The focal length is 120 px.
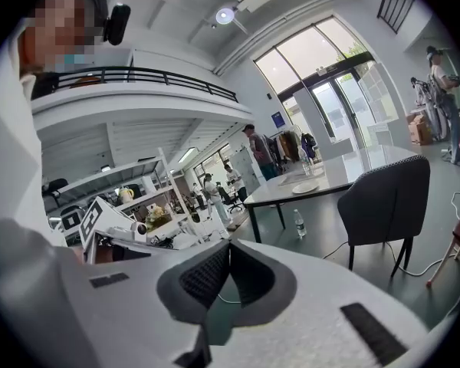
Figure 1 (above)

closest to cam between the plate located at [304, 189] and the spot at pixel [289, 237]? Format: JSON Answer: {"result": "plate located at [304, 189]"}
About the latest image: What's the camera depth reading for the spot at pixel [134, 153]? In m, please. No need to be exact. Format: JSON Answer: {"result_m": 2.6}
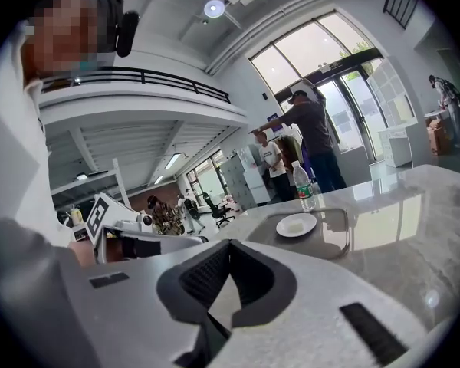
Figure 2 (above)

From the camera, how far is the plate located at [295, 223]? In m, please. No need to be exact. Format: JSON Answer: {"result_m": 0.4}
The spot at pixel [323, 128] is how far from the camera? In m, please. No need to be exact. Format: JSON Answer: {"result_m": 1.0}
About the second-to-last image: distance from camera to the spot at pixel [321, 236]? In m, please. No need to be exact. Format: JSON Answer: {"result_m": 1.0}
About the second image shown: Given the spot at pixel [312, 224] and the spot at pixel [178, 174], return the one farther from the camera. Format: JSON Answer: {"result": "spot at pixel [178, 174]"}
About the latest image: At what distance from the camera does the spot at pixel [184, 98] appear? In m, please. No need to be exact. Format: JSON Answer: {"result_m": 1.8}
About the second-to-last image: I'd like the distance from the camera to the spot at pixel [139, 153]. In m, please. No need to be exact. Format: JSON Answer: {"result_m": 2.8}
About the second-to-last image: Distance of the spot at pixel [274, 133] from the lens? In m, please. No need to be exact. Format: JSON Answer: {"result_m": 3.4}
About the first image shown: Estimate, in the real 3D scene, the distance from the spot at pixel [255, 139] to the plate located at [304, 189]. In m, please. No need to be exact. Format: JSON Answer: {"result_m": 1.7}
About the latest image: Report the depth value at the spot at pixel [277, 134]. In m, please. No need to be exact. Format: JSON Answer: {"result_m": 2.9}
